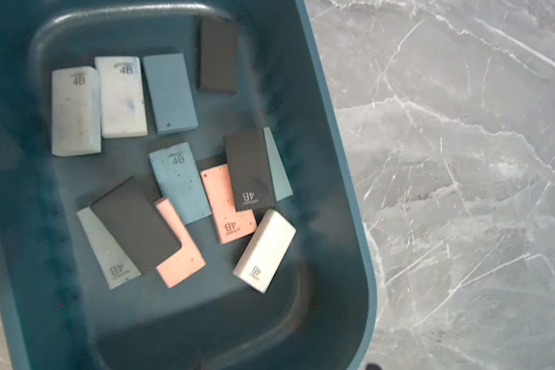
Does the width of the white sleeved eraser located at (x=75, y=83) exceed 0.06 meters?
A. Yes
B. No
B. No
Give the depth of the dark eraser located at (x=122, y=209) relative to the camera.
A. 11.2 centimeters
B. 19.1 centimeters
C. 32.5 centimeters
B. 19.1 centimeters
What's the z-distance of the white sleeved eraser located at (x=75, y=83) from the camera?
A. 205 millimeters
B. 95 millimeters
A. 205 millimeters
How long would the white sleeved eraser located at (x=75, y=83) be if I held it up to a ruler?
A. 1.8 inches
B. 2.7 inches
A. 1.8 inches
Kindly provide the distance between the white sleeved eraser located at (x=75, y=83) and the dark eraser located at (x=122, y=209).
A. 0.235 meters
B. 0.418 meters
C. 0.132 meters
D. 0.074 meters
D. 0.074 meters
